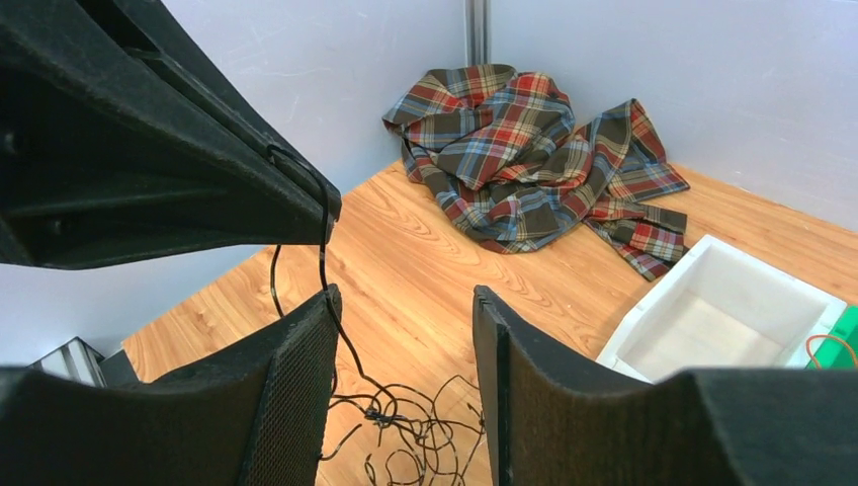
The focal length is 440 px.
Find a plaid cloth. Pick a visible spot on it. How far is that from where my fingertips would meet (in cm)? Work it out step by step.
Where the fingertips would meet: at (407, 297), depth ≈ 14.9 cm
Plaid cloth: at (525, 176), depth ≈ 58.7 cm
Ahead = object depth − fingertip depth = 58.7 − 14.9 = 43.8 cm
Right of the fingertips ≈ 14.1 cm
Down from the fingertips ≈ -10.6 cm
Distance = √(ahead² + right² + down²) = √(43.8² + 14.1² + (-10.6)²) = 47.2 cm
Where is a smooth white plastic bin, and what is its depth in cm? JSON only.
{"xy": [727, 313], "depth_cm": 45.5}
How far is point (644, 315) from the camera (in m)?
0.39
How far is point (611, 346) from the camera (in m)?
0.39
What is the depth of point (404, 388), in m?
0.45
